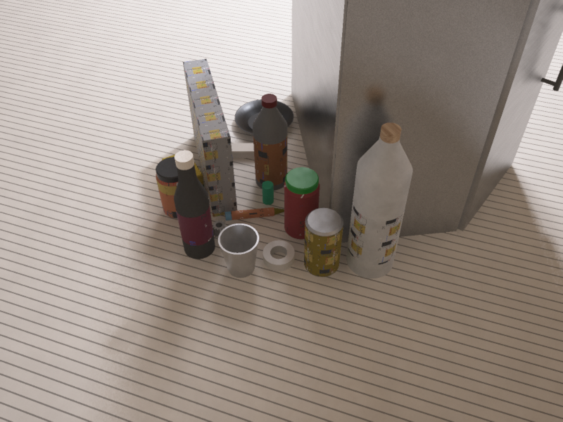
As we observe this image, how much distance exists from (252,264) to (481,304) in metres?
0.410

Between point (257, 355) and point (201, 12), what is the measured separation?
3.942 feet

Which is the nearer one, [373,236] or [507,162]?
[373,236]

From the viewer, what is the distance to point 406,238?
1.106 meters

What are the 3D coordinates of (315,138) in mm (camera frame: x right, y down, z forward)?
(67, -142, 1113)

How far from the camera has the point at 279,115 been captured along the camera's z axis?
1.095 metres

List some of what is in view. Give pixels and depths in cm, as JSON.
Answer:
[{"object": "bottle", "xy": [270, 144], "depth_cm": 111.0}, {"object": "cup", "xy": [239, 243], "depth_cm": 105.2}]

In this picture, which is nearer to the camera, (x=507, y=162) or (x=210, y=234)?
(x=210, y=234)

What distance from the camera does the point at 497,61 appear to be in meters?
0.840

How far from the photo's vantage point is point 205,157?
1.034 metres

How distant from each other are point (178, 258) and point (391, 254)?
0.398 m

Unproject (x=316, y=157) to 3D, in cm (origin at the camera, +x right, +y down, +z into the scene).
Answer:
(6.9, -10.7, 112.6)

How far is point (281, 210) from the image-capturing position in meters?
1.143

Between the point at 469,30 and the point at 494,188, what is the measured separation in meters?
0.484

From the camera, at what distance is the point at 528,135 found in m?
1.322

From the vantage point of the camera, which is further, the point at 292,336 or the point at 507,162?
the point at 507,162

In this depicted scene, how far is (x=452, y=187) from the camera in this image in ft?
3.362

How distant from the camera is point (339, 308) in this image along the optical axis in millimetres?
994
